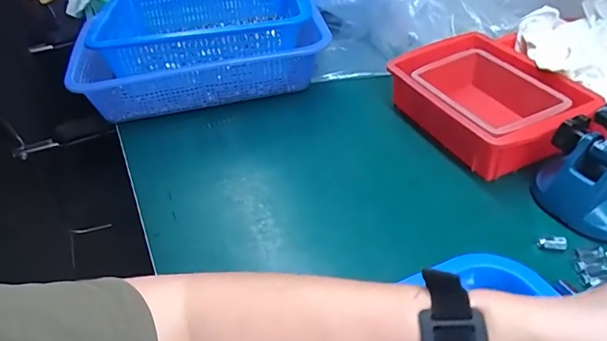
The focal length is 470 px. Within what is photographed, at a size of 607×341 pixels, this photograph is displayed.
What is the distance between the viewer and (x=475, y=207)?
0.511 m

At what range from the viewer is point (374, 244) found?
0.485 metres

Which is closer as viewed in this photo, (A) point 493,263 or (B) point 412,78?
(A) point 493,263

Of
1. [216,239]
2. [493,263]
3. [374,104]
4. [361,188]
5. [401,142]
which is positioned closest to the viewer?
[493,263]

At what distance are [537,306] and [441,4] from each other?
0.533m

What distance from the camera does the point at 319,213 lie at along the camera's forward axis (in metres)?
0.511

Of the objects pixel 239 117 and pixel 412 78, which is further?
pixel 239 117

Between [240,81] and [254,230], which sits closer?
[254,230]

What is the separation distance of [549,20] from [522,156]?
0.226 metres

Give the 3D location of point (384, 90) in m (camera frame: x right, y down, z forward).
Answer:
(0.112, -0.113, 0.684)

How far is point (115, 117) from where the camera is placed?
64.5cm

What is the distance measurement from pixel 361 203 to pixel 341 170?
56 mm

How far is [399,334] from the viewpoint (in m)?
0.280

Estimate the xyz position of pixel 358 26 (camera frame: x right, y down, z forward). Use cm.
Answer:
(8.7, -23.6, 79.3)

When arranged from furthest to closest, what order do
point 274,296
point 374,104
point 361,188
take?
point 374,104 → point 361,188 → point 274,296

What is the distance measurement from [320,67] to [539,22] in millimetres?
284

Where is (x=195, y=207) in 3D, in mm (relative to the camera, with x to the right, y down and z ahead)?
(-124, 42, 531)

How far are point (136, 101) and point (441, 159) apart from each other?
400 millimetres

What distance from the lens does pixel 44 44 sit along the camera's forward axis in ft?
4.050

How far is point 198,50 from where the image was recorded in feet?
2.058

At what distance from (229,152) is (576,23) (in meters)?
0.463

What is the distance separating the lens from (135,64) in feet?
2.127

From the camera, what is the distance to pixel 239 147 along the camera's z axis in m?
0.616
